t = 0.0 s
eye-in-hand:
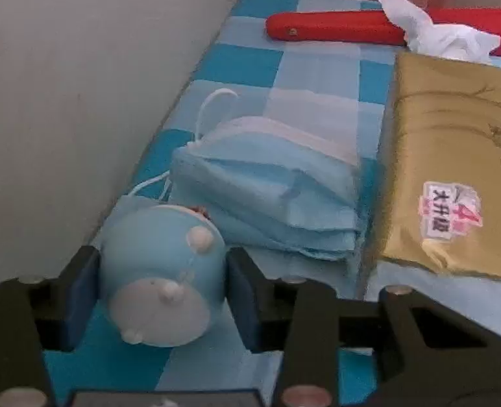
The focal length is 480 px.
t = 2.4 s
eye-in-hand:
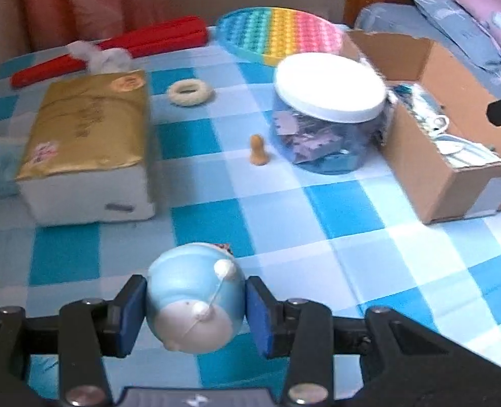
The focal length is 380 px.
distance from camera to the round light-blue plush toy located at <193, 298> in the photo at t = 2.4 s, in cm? Around 13.2 cm.
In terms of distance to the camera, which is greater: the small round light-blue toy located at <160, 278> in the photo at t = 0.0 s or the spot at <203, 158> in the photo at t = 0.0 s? The spot at <203, 158> in the photo at t = 0.0 s is more distant.
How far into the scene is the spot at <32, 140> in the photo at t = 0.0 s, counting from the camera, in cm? Somewhere near 15.3 cm.
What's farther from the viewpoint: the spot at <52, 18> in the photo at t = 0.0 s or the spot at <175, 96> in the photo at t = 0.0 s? The spot at <175, 96> in the photo at t = 0.0 s lies farther out.
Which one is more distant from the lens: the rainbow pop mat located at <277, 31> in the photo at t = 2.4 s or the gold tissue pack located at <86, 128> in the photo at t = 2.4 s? I'd go with the rainbow pop mat.
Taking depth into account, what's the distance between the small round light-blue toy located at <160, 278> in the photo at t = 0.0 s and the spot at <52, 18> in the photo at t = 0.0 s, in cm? About 9.7 cm apart.
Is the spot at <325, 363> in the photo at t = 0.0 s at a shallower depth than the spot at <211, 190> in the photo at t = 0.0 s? yes
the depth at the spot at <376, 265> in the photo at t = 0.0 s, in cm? I'd say 13.7 cm.
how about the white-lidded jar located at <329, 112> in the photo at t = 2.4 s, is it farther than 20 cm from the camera yes
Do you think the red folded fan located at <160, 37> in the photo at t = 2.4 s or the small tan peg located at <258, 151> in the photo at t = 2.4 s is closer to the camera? The small tan peg.
